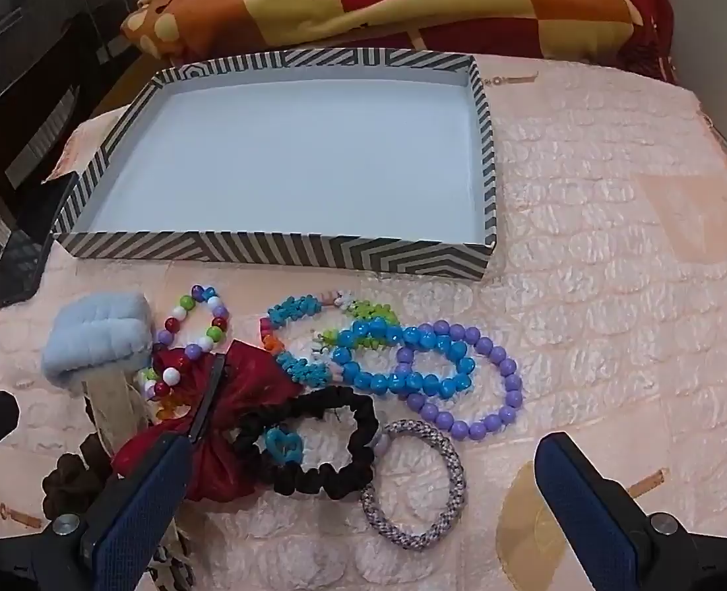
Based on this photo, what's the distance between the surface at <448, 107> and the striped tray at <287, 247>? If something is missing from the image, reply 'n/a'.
Roughly 0.213 m.
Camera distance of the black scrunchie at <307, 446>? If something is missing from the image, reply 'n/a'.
I'd say 0.194 m.
